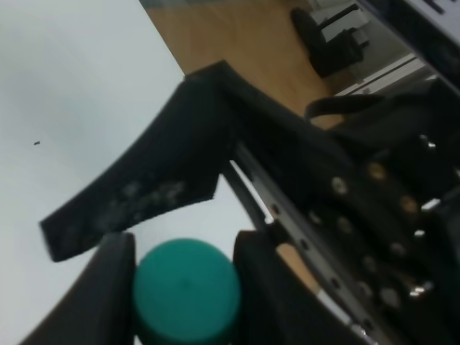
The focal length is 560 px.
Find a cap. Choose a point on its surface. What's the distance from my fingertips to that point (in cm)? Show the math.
Where the fingertips would meet: pixel (183, 272), depth ≈ 12.4 cm
Cap: pixel (188, 293), depth ≈ 10.4 cm
Forward = object depth - fingertip depth = 10.4 - 12.4 = -2.0 cm
Right of the fingertips ≈ 0.0 cm
Down from the fingertips ≈ -0.1 cm
Distance = √(forward² + right² + down²) = √((-2.0)² + 0.0² + (-0.1)²) = 2.0 cm
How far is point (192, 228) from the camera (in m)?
0.606
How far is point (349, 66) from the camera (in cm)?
431.9
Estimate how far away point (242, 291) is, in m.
0.105
